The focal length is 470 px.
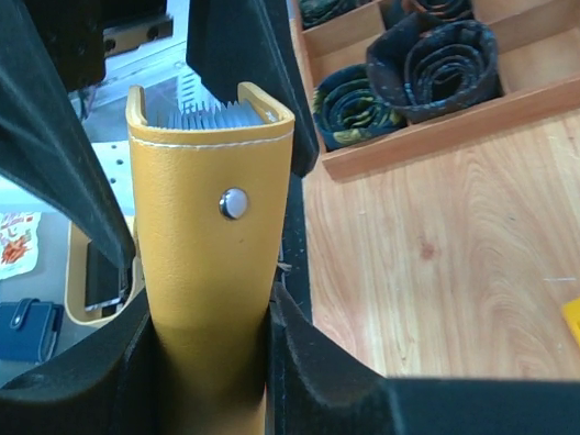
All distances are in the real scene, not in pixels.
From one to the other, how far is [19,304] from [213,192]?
1.971 ft

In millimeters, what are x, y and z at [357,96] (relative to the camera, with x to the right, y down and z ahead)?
(66, -123, 493)

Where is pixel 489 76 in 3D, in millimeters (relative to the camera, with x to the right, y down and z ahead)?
(167, -119, 423)

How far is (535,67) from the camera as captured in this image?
480mm

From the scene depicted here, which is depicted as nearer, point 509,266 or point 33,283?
point 509,266

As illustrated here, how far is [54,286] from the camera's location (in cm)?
59.3

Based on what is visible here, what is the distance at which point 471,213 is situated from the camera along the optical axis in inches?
17.78

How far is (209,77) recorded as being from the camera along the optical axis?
0.607 feet

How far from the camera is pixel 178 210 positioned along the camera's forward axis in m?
0.093

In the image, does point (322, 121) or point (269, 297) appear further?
point (322, 121)

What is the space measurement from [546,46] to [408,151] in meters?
0.164

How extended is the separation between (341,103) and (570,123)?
0.205 metres

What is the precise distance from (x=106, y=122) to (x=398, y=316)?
503 millimetres

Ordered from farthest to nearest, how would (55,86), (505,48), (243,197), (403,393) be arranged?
(505,48), (55,86), (243,197), (403,393)

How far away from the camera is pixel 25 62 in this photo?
11.1 centimetres

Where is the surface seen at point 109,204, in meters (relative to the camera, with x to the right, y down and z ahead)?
(-0.050, -0.003, 0.126)

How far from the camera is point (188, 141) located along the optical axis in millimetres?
85

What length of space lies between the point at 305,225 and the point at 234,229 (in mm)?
421

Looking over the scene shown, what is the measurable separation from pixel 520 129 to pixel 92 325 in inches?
19.35

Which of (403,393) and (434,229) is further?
(434,229)

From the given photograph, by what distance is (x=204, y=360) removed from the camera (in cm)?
10.9

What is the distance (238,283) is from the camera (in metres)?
0.104

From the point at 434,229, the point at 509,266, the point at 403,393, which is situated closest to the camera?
the point at 403,393
